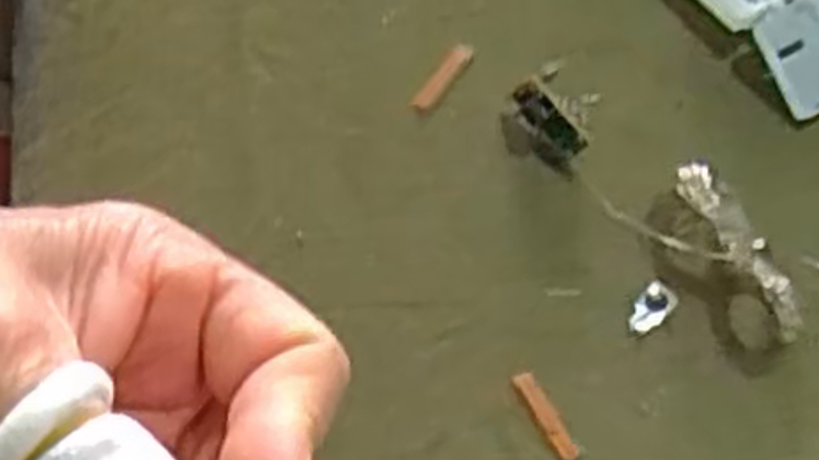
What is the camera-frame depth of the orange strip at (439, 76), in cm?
29.6
